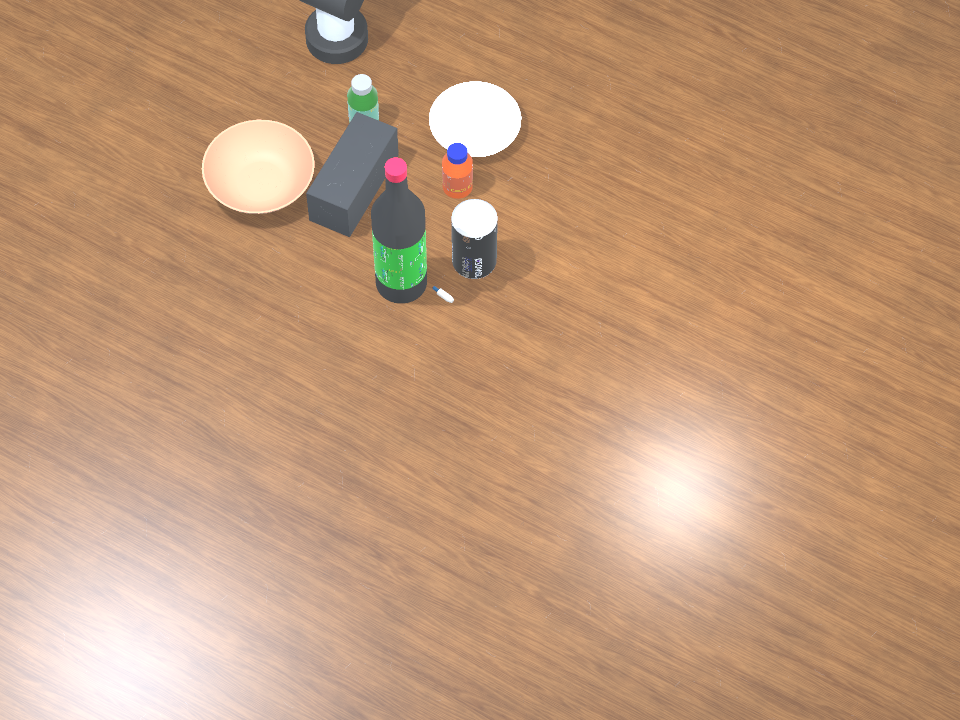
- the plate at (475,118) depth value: 3.5 metres
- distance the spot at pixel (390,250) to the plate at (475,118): 0.4 metres
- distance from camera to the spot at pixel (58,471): 3.2 metres
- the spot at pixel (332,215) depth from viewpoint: 3.4 metres
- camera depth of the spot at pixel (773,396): 3.3 metres
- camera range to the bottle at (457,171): 3.4 metres
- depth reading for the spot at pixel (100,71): 3.5 metres
